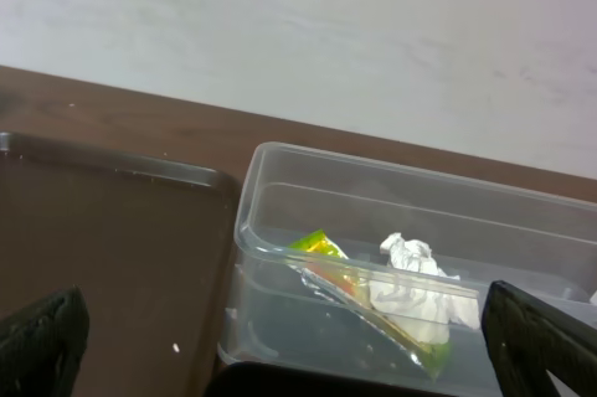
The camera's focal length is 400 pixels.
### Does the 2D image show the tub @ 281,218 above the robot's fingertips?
Yes.

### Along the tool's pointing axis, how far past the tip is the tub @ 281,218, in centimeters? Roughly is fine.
Approx. 23 centimeters.

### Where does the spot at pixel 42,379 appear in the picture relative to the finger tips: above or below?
Below.

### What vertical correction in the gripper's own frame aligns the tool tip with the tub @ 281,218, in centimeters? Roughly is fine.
11 centimeters down.

